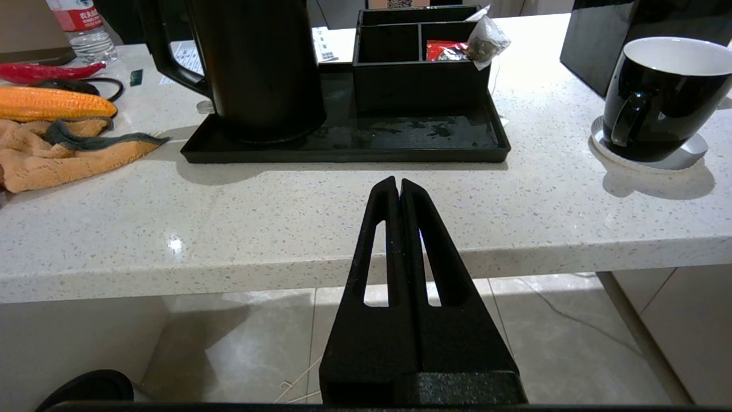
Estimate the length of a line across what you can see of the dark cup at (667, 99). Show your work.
Real size ~ 10.8 cm
Edges: (667, 37), (667, 142)
Apparent size = 142 - 37 = 105 px
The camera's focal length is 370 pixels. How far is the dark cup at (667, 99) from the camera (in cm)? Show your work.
Depth = focal length * real size / apparent size = 370 * 10.8 / 105 = 38.1 cm
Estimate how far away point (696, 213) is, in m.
0.359
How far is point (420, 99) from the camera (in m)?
0.530
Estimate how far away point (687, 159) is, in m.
0.398
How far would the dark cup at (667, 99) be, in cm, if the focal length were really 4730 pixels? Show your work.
Depth = focal length * real size / apparent size = 4730 * 10.8 / 105 = 486.5 cm
